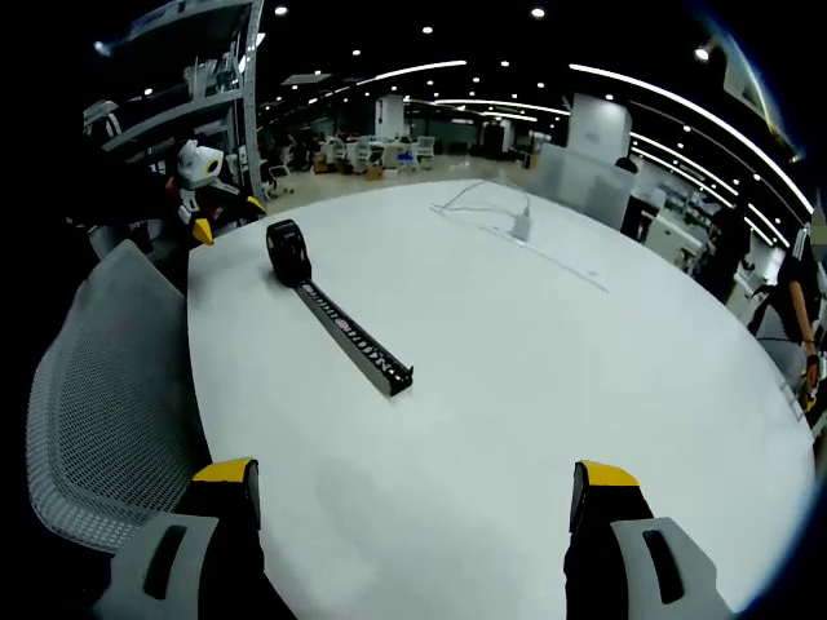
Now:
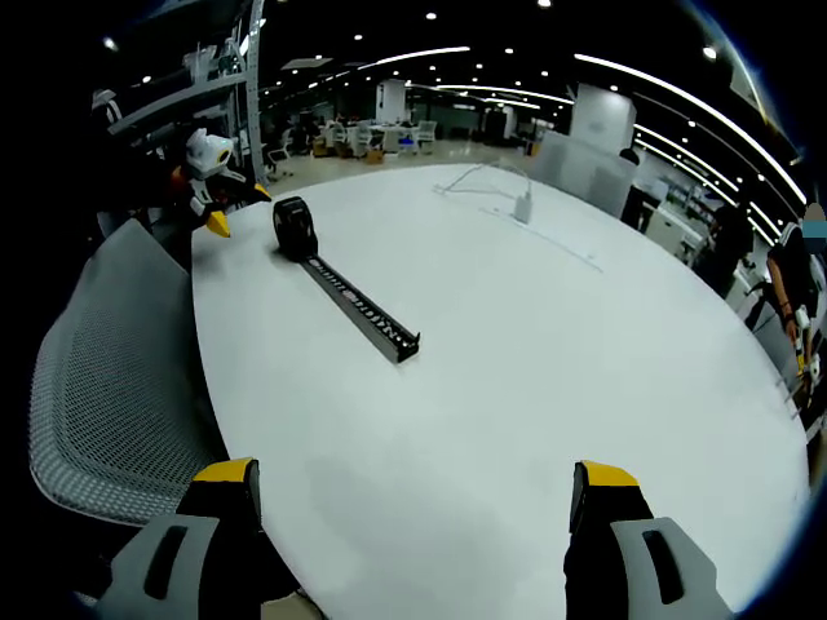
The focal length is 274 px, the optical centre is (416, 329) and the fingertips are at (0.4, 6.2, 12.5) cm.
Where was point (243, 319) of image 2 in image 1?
[236, 346]
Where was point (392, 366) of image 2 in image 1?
[384, 399]
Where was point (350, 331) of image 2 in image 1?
[343, 362]
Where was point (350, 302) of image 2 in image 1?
[343, 332]
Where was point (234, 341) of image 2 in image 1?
[227, 369]
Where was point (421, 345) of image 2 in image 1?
[415, 378]
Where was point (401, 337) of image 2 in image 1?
[394, 370]
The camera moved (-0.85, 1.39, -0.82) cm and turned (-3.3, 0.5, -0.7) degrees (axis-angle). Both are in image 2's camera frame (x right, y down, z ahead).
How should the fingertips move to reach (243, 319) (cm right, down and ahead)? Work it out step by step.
In image 1: (236, 346)
Lens distortion: too large to triangulate
Estimated depth: about 27.5 cm
Right of the camera: about -20.2 cm
Down from the camera: about -1.2 cm
From the fingertips = (right, down, depth) - fingertips = (-20.2, -1.2, 27.5) - (0.4, 6.2, 12.5) = (-20.6, -7.4, 15.0) cm
Would the fingertips close on that exact spot? no
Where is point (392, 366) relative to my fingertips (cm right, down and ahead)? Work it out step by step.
In image 1: (384, 399)
Lens distortion: too large to triangulate
Estimated depth: about 24.2 cm
Right of the camera = (x - centre x) * depth / focal length = (392 - 416) * 24.2 / 274 = -2.1 cm
Down from the camera = (y - centre y) * depth / focal length = (366 - 329) * 24.2 / 274 = 3.3 cm
From the fingertips = (right, down, depth) - fingertips = (-2.1, 3.3, 24.2) - (0.4, 6.2, 12.5) = (-2.5, -2.9, 11.7) cm
Would the fingertips close on that exact spot? no
